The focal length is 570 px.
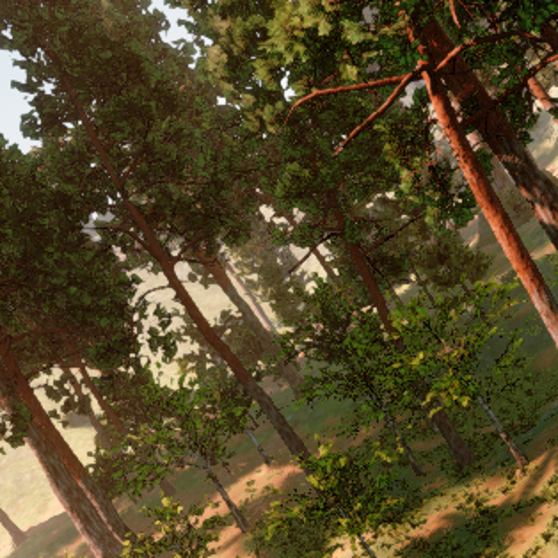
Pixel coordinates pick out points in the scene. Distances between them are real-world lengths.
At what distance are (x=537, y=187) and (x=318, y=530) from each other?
1776 centimetres

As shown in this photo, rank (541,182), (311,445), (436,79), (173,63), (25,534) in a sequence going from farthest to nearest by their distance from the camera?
(25,534) → (173,63) → (311,445) → (541,182) → (436,79)

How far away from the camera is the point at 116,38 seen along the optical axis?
44758 millimetres

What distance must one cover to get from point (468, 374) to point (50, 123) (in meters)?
23.0

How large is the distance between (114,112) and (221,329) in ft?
120

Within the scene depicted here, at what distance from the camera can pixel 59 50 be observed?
92.9 ft

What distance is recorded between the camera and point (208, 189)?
26891mm

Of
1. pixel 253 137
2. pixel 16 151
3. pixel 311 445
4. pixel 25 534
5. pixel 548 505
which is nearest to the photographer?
pixel 548 505

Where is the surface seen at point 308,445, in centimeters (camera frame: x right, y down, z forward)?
(206, 1127, 3695)

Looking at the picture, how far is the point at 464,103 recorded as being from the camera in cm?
1453

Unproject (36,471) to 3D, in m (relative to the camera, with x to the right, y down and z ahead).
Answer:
(-29.25, 23.79, 68.92)

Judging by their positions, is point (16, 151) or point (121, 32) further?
point (121, 32)

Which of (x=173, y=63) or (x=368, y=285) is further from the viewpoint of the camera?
(x=173, y=63)

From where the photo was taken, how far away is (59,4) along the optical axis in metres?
29.7

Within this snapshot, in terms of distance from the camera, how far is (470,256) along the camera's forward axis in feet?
120

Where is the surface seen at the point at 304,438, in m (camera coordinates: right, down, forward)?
(1.90, 11.27, 38.64)

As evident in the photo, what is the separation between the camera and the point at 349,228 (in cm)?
2101

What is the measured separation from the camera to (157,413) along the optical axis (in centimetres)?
4733

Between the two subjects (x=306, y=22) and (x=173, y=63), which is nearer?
(x=306, y=22)

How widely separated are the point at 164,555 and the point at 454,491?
19119 mm

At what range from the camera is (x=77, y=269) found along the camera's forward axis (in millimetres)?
27219

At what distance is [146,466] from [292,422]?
16.7m

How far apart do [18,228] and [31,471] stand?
55.5m
